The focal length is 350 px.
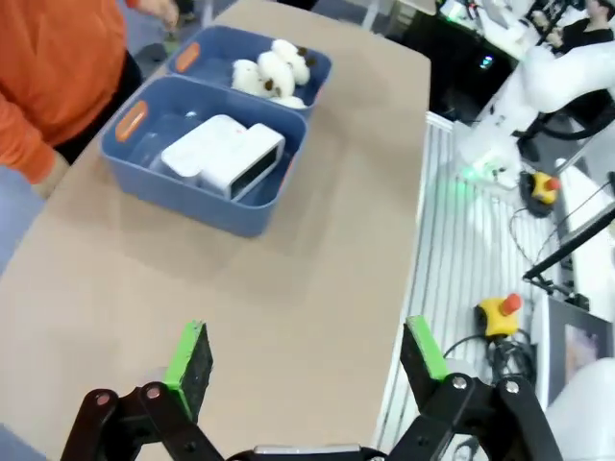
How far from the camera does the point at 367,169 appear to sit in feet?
2.063

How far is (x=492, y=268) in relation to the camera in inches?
30.57

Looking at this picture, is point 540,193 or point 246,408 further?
point 540,193

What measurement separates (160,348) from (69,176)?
33.4 cm

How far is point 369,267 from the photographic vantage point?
0.534m

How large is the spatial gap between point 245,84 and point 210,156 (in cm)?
20.0

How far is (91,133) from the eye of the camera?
66.0 centimetres

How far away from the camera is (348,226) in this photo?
561mm

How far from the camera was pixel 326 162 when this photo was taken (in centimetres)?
61.4

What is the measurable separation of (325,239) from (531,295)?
61.5cm

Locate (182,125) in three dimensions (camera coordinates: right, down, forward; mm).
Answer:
(-223, -197, 575)

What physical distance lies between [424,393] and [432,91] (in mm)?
2212

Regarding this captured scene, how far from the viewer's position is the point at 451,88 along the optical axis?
230.1 centimetres

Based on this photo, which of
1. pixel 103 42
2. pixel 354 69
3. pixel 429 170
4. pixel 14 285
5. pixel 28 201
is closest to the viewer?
pixel 14 285

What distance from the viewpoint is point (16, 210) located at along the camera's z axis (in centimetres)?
132.0

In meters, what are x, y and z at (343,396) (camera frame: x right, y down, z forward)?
(0.049, 0.215, 0.432)

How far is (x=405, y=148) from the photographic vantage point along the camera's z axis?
681 millimetres

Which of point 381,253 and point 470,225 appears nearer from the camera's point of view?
point 381,253

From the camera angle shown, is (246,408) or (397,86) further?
(397,86)

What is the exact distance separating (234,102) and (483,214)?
2.275 feet

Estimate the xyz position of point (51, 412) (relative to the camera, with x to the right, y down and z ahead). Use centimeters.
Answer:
(-33.9, 23.5, 32.9)

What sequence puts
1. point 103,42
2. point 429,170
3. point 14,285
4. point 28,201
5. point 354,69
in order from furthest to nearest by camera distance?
point 28,201, point 429,170, point 354,69, point 103,42, point 14,285

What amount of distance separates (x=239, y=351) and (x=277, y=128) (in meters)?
0.353
